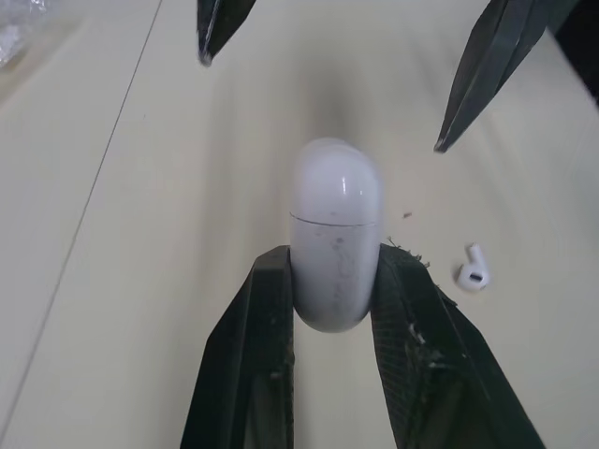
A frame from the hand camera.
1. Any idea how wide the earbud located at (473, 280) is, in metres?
0.014 metres
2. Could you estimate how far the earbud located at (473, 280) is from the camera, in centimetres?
21.4 centimetres
